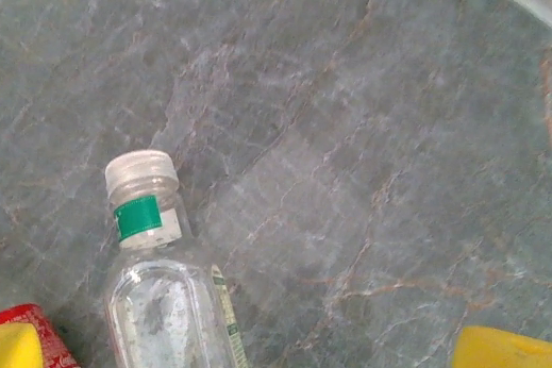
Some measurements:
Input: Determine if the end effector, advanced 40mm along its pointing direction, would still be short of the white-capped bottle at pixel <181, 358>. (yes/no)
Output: Yes.
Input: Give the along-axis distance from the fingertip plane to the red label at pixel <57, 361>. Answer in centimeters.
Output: 9.0cm.
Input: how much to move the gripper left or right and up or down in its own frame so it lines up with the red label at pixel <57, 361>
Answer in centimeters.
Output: Left: 10.1cm / down: 10.8cm.
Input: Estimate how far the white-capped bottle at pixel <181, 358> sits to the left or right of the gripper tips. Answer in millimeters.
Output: Left: 30mm.
